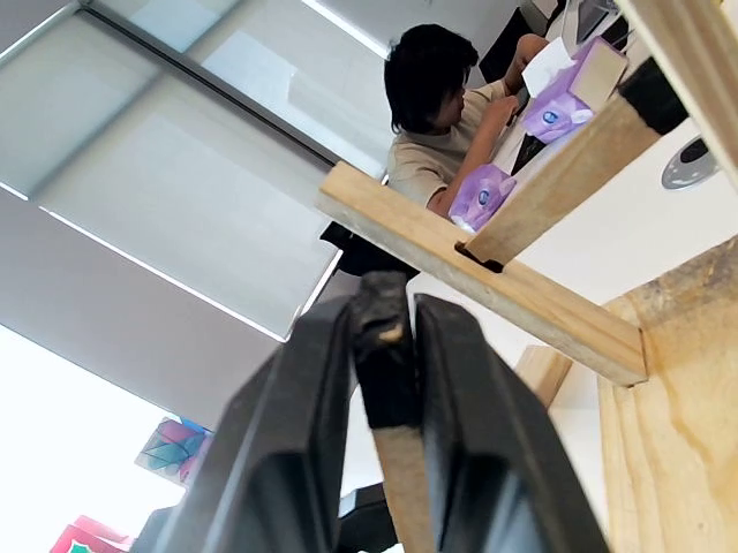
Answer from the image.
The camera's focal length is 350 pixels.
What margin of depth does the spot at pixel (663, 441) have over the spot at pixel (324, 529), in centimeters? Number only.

9.8

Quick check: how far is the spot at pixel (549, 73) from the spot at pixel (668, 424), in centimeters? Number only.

54.9

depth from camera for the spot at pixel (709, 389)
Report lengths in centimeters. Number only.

15.5

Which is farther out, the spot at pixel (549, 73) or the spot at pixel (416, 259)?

spot at pixel (549, 73)

